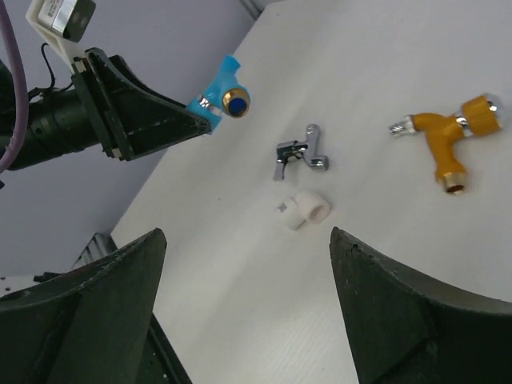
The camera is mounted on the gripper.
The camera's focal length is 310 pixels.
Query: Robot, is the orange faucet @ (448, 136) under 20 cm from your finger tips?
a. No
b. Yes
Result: a.
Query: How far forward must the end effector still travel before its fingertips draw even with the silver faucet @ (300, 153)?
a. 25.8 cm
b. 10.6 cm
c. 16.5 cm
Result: a.
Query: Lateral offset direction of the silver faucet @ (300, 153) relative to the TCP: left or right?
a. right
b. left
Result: a.
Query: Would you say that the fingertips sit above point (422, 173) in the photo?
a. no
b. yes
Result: a.
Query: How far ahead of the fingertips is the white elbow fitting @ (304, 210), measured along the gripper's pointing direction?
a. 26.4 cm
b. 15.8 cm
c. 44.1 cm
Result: b.
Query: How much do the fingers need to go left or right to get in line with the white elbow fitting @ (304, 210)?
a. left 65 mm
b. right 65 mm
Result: b.
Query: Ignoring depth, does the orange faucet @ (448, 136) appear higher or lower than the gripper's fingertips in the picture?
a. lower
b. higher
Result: b.
